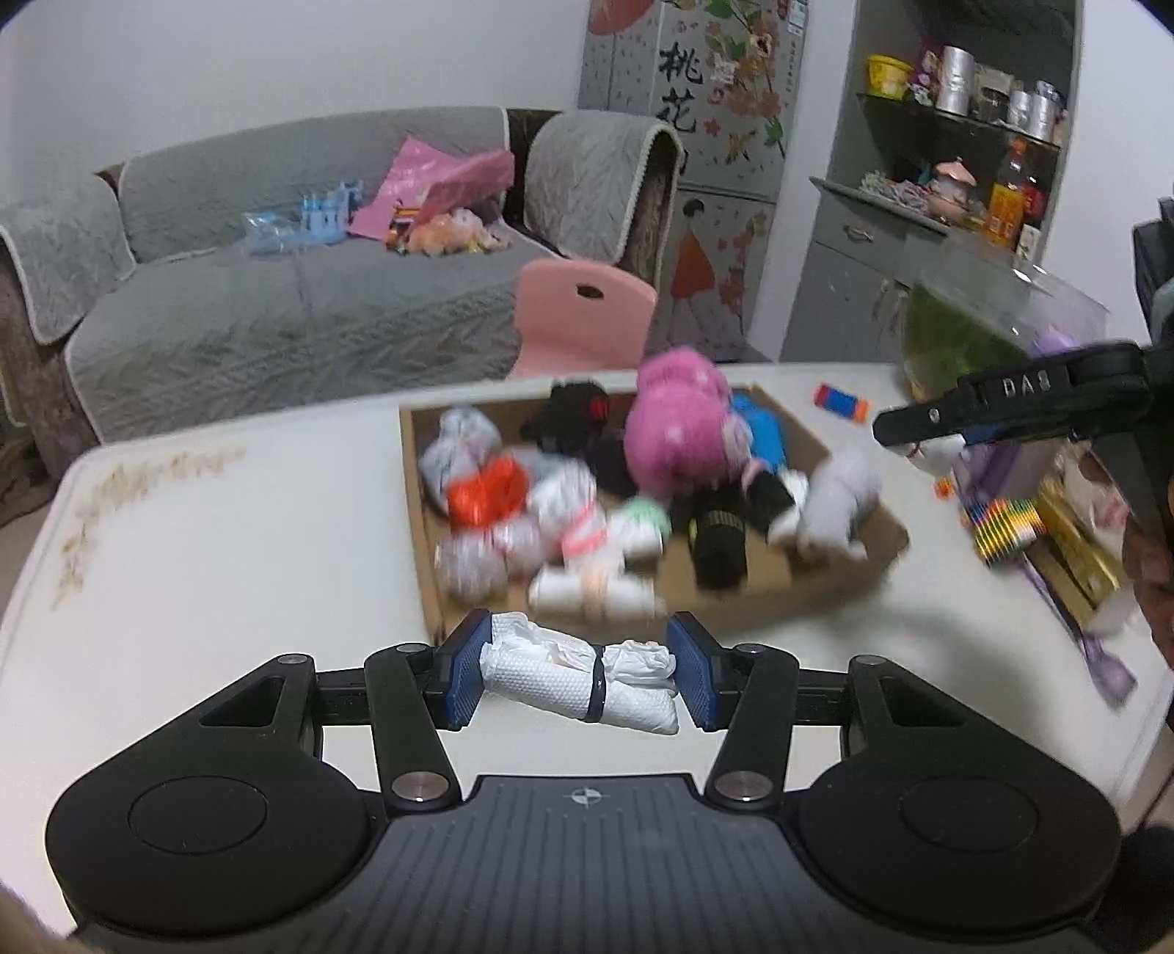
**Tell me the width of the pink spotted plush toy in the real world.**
Roughly 7.3 centimeters

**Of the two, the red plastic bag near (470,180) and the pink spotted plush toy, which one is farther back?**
The red plastic bag

